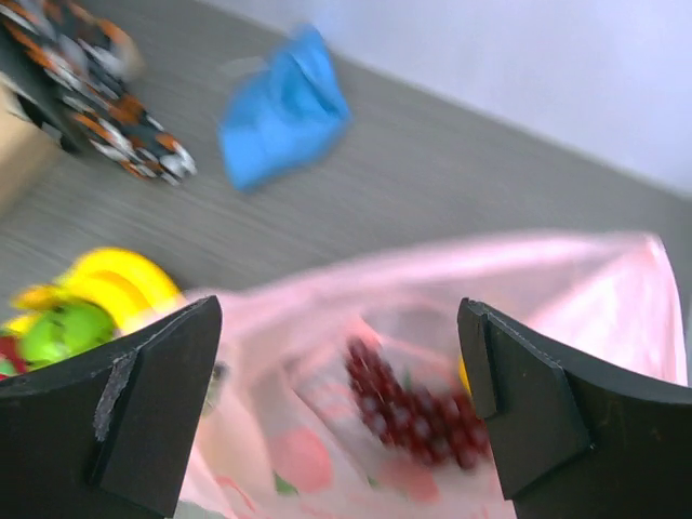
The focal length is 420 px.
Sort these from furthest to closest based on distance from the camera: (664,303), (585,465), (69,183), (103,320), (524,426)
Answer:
(69,183) > (103,320) > (664,303) > (524,426) > (585,465)

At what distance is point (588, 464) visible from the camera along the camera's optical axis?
74mm

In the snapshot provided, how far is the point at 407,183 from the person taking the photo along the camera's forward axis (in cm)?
59.7

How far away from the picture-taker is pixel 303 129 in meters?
0.569

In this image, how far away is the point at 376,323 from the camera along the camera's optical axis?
515 millimetres

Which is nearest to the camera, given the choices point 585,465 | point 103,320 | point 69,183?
point 585,465

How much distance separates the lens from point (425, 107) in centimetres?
64.7

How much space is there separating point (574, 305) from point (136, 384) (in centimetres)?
25.0

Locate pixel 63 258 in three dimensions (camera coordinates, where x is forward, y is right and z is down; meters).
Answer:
(0.531, -0.360, 0.000)

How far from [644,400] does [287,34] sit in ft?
2.452

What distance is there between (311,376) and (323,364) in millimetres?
19

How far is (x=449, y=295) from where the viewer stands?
0.526 meters

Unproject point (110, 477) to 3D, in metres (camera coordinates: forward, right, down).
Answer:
(0.080, -0.045, 0.042)

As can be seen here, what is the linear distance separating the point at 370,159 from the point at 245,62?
25.8 cm

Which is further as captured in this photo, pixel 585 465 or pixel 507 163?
pixel 507 163

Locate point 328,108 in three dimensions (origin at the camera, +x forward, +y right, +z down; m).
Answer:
(0.604, -0.028, -0.215)

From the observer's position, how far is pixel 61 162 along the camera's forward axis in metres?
0.579

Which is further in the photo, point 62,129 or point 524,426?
point 62,129

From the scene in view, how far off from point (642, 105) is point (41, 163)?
2.611 ft

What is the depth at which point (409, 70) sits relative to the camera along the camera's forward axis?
2.118 feet

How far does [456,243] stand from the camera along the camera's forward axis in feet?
1.864

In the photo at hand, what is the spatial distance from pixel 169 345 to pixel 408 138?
1.881ft

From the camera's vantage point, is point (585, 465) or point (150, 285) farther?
point (150, 285)
